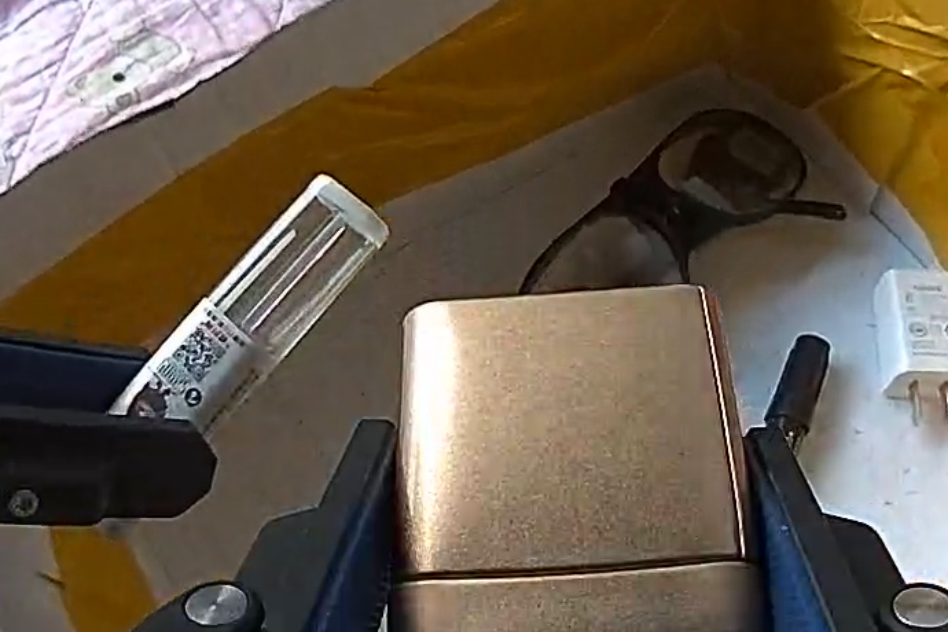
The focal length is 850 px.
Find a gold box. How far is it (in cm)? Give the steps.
Pixel: (570, 436)
Edge pixels: (394, 507), (749, 482)
Apparent span = sqrt((749 - 394)**2 + (507 - 482)**2) = 356 px
Physical span ~ 4.5 cm
Depth = focal length * physical span / apparent span = 850 * 4.5 / 356 = 10.7 cm
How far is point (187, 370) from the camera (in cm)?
14.1
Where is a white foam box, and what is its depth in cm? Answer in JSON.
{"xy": [351, 37], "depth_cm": 23.2}
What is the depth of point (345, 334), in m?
0.293
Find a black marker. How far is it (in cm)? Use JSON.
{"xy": [797, 374], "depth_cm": 27.7}
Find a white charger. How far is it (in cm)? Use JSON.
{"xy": [921, 333], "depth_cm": 27.6}
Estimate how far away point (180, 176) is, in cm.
22.7
